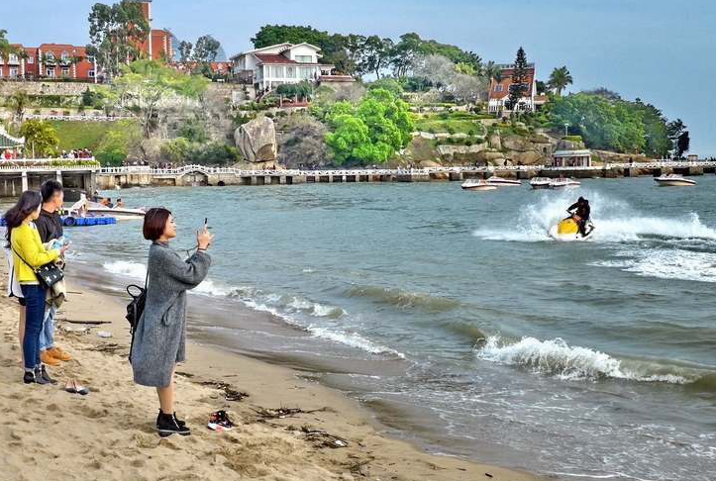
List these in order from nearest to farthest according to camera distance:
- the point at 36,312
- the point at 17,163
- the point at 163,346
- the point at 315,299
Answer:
the point at 163,346 < the point at 36,312 < the point at 315,299 < the point at 17,163

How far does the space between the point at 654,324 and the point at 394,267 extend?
9.57m

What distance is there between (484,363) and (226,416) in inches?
201

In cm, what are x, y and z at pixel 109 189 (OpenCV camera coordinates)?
(-2422, -497, 7648)

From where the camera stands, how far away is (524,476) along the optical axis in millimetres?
6662

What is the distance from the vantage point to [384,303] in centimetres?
1638

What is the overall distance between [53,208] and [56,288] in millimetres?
854

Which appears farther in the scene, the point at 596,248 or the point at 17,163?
the point at 17,163

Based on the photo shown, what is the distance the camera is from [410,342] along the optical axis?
12.6 metres

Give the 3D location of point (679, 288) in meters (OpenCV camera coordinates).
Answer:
(7.26, 1.09, 18.54)

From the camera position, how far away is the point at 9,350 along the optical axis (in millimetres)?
8563

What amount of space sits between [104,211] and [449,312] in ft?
93.1

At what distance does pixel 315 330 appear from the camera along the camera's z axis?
44.0 feet

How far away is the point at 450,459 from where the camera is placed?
6939 millimetres

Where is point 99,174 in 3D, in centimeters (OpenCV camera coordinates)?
(-2549, -650, 7735)

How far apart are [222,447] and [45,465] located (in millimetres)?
1436

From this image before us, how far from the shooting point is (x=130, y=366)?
9.00 metres

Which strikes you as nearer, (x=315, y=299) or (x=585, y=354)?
(x=585, y=354)

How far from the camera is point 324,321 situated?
47.3 feet

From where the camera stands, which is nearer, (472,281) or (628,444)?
(628,444)

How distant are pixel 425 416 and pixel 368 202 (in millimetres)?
53577

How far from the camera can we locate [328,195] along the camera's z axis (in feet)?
234

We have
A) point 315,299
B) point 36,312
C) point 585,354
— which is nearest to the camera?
point 36,312
